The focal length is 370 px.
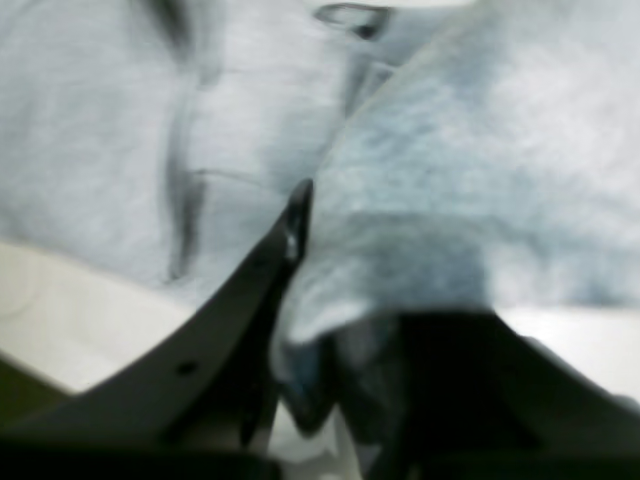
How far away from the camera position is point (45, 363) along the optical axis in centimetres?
25.5

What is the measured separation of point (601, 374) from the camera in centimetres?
14.0

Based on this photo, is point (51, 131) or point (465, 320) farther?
point (51, 131)

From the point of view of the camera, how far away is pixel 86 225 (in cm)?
22.4

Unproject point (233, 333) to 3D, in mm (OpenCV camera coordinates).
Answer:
(-15, 16, 65)

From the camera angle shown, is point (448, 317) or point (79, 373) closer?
point (448, 317)

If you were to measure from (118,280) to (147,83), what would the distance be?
0.112 metres

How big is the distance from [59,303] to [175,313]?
89mm

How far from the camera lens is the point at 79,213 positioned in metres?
0.225

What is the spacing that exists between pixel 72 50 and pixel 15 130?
65 mm

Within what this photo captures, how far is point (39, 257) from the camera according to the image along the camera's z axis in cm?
24.1

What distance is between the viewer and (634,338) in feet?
0.447

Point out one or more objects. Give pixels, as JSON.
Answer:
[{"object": "T-shirt", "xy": [518, 199]}]

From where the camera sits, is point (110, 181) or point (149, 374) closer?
point (149, 374)

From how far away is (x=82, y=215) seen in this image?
0.224m

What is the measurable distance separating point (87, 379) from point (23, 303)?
66 mm

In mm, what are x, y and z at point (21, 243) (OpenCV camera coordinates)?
(-188, 2, 244)

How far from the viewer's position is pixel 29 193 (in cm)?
23.4
